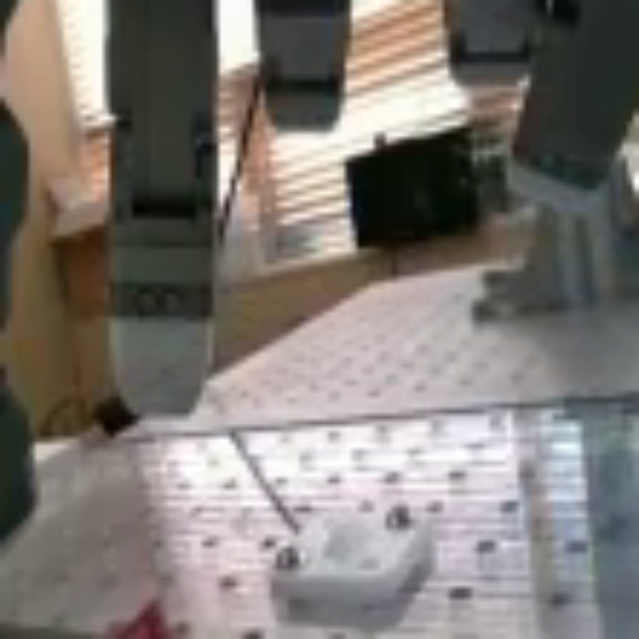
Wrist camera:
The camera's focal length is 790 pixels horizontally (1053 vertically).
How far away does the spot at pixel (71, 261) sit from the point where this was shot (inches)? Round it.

Roughly 131 in from the viewpoint.

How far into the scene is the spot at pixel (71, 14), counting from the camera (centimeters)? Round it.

The depth is 353 cm.

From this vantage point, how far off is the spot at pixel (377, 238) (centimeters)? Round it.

Looks like 266 cm.

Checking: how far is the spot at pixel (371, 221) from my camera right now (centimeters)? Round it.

267 cm.

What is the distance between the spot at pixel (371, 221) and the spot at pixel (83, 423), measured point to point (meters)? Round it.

That's roughly 1.51 m.

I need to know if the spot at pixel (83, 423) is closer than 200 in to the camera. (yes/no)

yes

